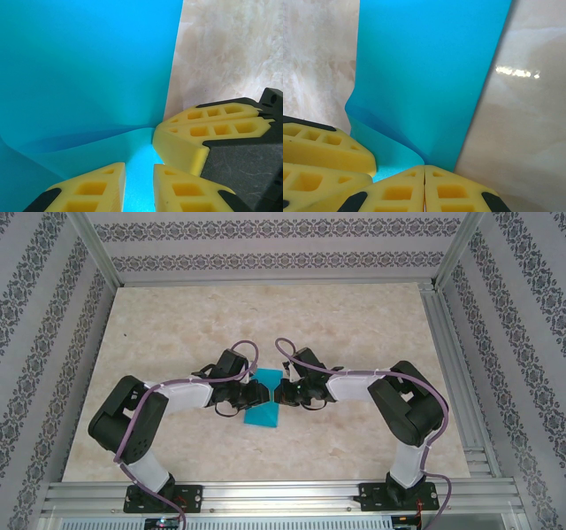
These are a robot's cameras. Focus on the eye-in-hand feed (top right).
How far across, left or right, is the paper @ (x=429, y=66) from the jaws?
Right: 0.2cm.
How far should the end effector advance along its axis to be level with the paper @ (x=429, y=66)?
1.5cm.
